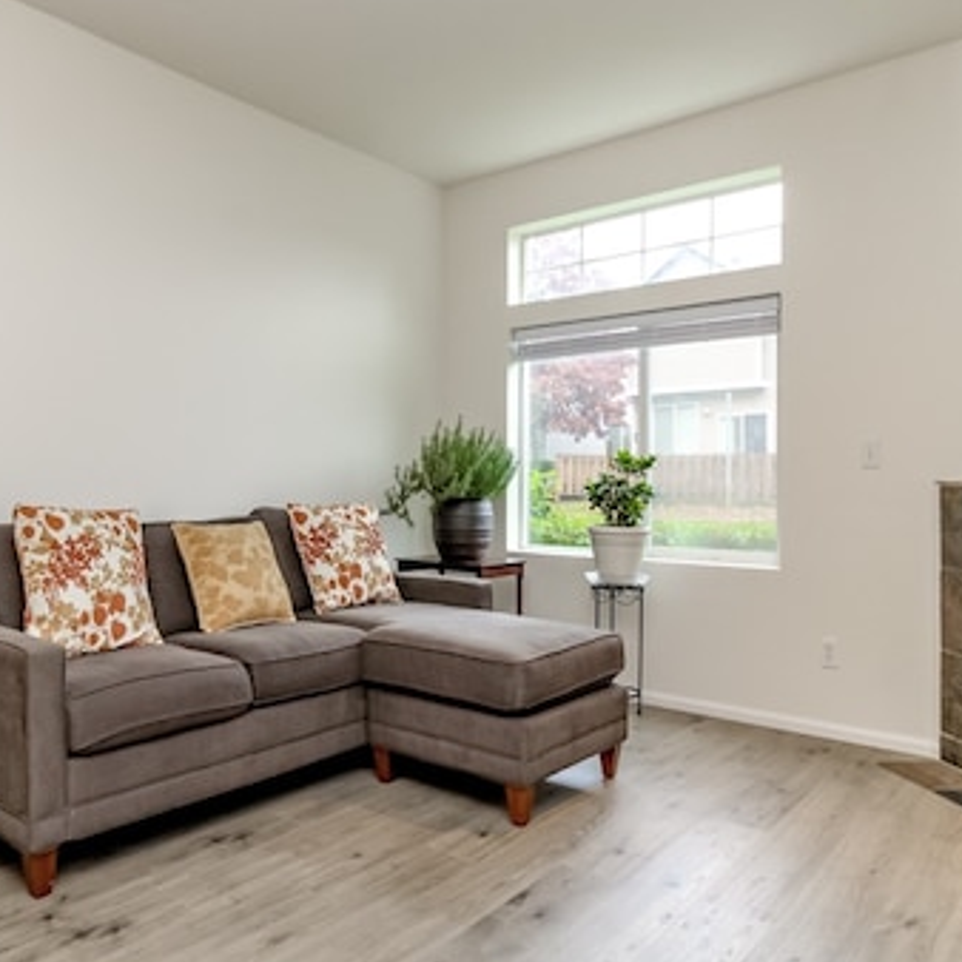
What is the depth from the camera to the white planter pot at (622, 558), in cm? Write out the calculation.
Edges: (618, 526), (618, 585)
True span across the view ≈ 25.8 cm
Span in the image = 585 − 526 = 59 px
Focal length ≈ 870 px
Distance = focal length × true span ÷ span in the image = 870 × 25.8 ÷ 59 = 380.4 cm
